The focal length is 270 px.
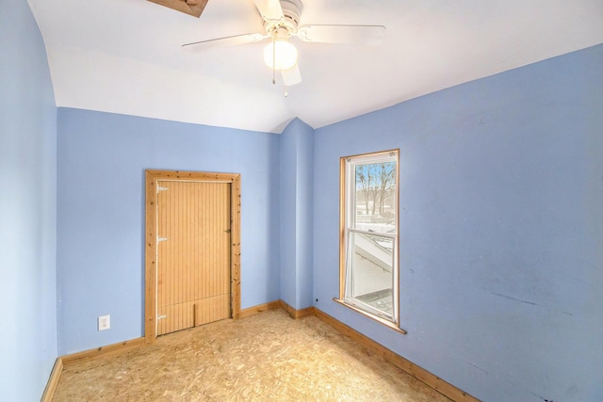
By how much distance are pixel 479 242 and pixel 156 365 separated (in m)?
2.92

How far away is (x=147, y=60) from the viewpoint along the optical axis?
2.24 meters

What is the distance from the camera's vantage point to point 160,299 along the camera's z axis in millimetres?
2904

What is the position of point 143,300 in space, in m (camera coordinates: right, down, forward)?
(-1.64, 1.04, 2.76)

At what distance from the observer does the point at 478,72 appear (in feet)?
6.11

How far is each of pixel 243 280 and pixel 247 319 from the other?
482 mm

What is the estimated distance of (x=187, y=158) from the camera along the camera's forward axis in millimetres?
3006

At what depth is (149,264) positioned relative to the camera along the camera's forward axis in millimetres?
2775

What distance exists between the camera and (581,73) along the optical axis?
4.95 ft

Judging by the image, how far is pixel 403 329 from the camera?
239cm

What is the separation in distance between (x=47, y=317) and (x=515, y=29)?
3839mm

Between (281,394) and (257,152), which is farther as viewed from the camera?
(257,152)

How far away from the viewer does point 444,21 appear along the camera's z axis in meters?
1.62

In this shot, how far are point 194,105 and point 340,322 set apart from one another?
9.49 feet

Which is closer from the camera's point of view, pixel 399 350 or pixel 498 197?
pixel 498 197

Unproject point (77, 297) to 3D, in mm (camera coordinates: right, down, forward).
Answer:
(-2084, 895, 2477)

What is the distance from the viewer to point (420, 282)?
2279 millimetres

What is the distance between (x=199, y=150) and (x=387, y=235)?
2283mm

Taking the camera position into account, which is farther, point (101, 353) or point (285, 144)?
point (285, 144)

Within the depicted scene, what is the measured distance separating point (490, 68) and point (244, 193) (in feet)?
8.81

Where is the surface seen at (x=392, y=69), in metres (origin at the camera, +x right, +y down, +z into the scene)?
(0.72, -1.05, 2.11)

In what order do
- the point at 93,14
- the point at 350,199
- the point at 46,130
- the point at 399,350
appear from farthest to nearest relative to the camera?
the point at 350,199 > the point at 399,350 > the point at 46,130 > the point at 93,14

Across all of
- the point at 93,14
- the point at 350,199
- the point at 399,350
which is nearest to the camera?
the point at 93,14
